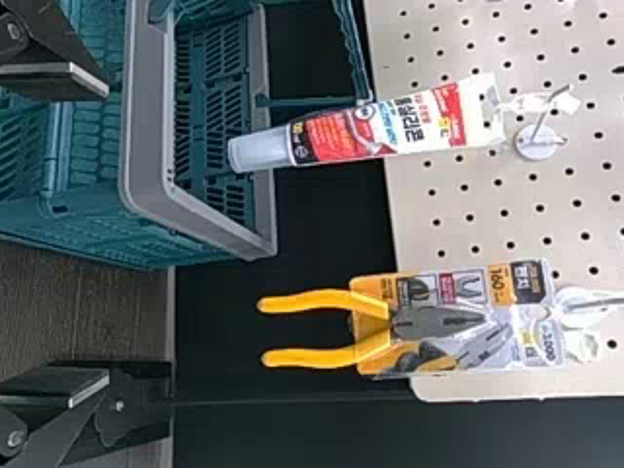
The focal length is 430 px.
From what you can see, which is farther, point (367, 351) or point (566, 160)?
point (566, 160)

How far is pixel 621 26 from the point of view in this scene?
39.3 cm

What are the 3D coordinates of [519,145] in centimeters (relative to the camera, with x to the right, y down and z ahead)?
(18.9, -8.1, 38.8)

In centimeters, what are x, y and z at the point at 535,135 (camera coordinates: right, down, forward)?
(20.2, -8.9, 38.5)

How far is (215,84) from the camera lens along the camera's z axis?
0.488m

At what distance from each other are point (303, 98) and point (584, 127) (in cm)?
26.9

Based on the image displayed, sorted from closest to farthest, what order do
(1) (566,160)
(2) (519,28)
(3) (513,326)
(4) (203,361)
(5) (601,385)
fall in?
1. (3) (513,326)
2. (5) (601,385)
3. (1) (566,160)
4. (2) (519,28)
5. (4) (203,361)

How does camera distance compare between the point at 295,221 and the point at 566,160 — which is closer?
the point at 566,160

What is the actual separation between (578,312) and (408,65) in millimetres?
283

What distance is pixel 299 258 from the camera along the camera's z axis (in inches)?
18.70

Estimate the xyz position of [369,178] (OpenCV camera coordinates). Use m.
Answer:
(0.063, -0.061, 0.466)

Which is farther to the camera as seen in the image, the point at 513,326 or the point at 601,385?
the point at 601,385

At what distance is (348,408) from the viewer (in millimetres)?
423

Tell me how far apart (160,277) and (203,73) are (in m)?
0.247

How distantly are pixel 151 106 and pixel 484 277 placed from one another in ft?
0.820

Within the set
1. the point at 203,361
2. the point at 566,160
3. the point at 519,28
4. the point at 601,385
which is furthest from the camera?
the point at 203,361

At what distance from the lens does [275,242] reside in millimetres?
439

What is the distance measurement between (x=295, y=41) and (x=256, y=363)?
383mm

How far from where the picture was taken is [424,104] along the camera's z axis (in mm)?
318

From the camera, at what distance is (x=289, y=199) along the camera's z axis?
1.604ft

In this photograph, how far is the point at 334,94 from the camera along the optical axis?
49.0 cm

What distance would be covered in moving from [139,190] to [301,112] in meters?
0.262

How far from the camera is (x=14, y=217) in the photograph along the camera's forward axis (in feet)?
0.944
